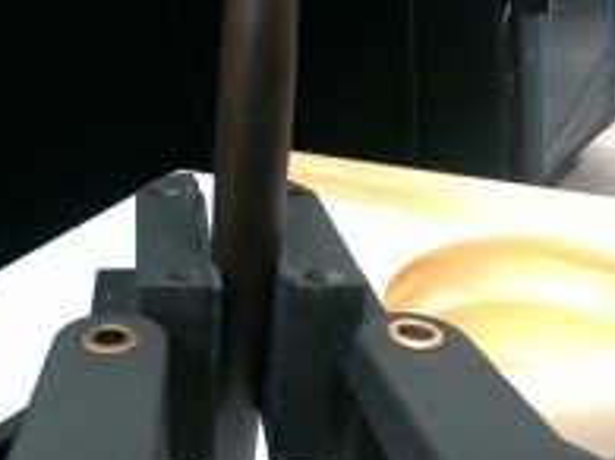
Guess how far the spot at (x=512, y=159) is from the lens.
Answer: 5.5 ft.
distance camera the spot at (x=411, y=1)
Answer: 4.5 ft.
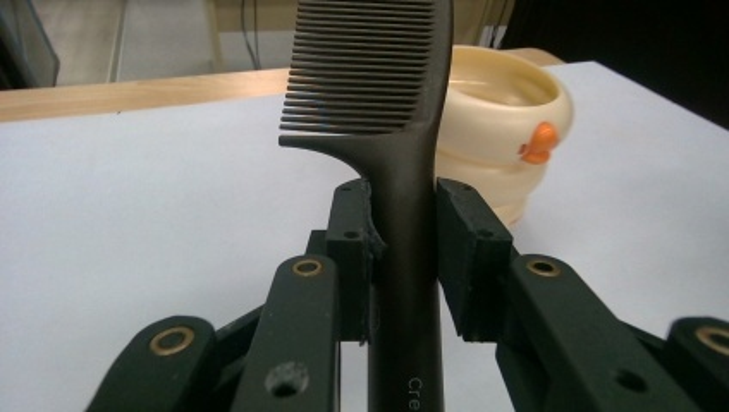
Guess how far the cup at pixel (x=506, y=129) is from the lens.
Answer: 0.6 ft.
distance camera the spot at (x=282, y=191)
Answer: 0.9 ft.
